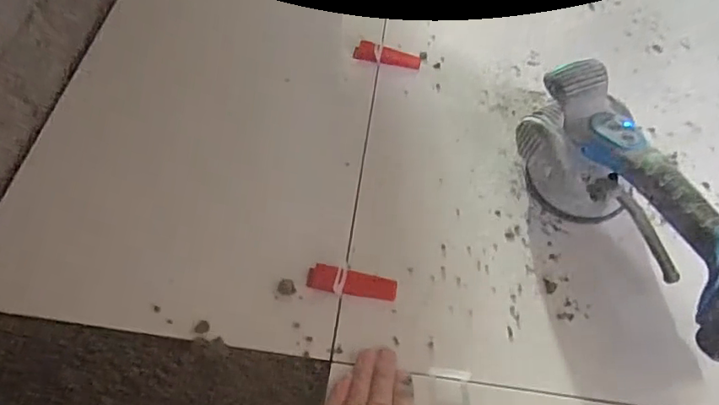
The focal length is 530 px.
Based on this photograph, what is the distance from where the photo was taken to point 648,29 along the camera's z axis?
2.396ft

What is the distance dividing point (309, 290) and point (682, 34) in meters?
0.618

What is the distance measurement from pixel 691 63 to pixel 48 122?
0.802 meters

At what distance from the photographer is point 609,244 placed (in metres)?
0.544

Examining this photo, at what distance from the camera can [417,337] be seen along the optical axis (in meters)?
0.489

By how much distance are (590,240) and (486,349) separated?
0.167m

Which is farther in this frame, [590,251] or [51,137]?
[51,137]

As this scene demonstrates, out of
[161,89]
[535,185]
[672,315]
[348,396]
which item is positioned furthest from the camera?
[161,89]

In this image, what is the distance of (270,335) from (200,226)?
146mm

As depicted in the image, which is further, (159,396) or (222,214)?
(222,214)

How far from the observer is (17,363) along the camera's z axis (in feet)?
1.503

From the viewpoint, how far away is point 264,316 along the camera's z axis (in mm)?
501

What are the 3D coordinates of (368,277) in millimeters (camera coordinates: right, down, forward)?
(9, 73, 523)

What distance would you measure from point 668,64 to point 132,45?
70.4cm

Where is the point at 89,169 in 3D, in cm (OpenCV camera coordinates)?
(-29.6, -3.6, 58.3)

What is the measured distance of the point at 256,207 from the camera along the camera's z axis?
0.578m

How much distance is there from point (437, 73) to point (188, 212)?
348 mm

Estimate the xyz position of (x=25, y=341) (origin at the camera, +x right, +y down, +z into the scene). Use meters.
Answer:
(-0.294, 0.122, 0.469)

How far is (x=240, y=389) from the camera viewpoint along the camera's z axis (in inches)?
18.30

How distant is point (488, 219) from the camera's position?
0.564 metres

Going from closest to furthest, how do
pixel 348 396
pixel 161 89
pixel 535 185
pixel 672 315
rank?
pixel 348 396, pixel 672 315, pixel 535 185, pixel 161 89

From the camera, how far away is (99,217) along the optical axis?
551mm

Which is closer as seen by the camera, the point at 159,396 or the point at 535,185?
the point at 159,396
